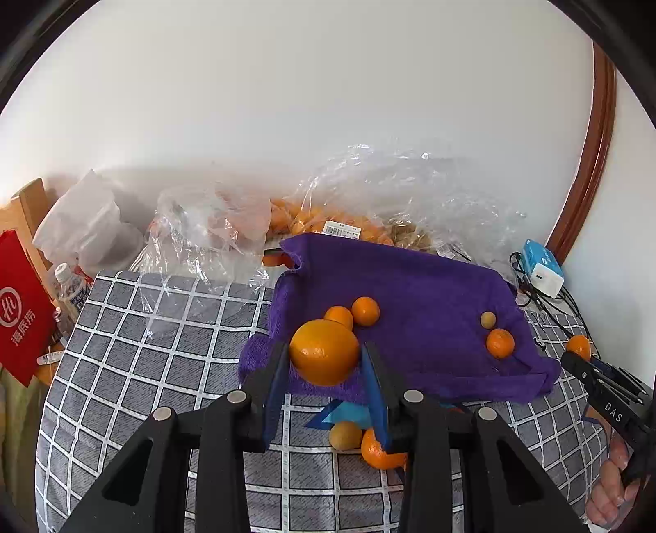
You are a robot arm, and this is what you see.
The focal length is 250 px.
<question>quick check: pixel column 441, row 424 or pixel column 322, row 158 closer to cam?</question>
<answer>pixel column 441, row 424</answer>
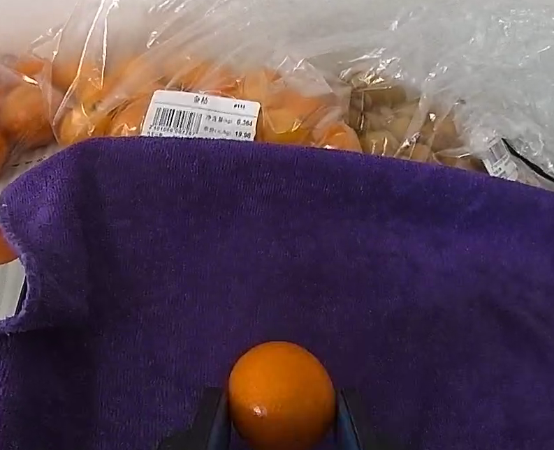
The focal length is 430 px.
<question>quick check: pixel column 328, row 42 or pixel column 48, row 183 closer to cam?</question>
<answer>pixel column 48, row 183</answer>
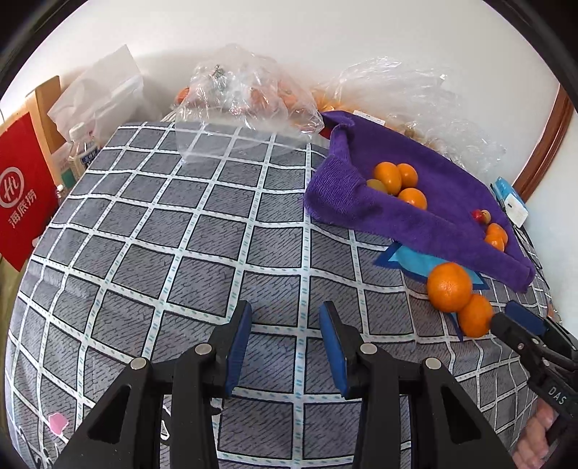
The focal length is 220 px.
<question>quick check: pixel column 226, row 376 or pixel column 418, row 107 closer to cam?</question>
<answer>pixel column 226, row 376</answer>
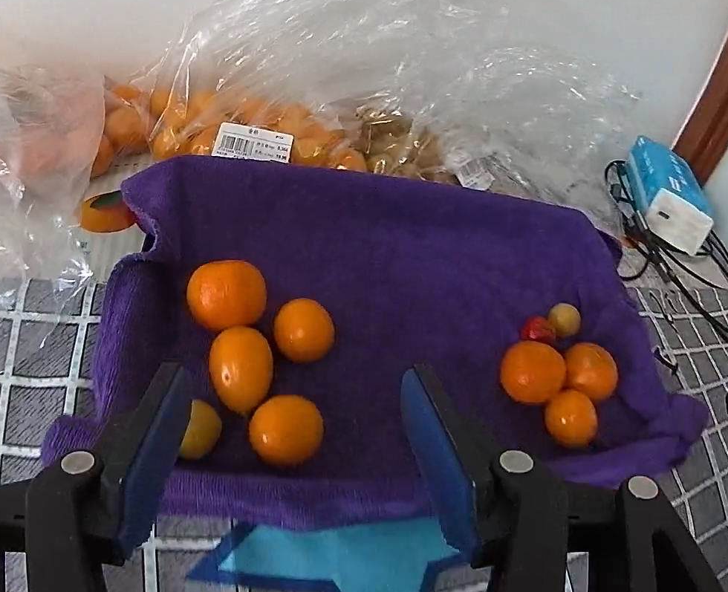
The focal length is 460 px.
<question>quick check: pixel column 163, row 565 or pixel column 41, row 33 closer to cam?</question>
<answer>pixel column 163, row 565</answer>
